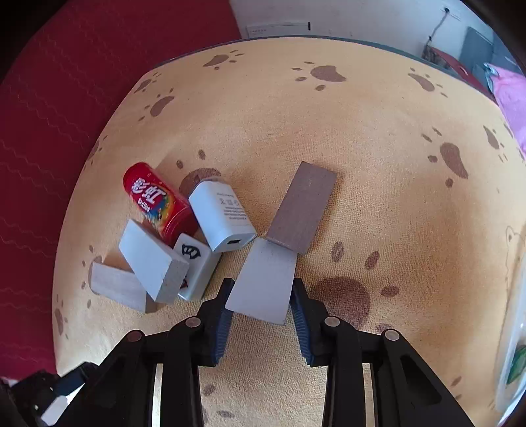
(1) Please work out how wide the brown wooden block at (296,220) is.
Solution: That'd be about 2.6 cm.
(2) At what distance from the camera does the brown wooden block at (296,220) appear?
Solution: Maybe 12.3 cm.
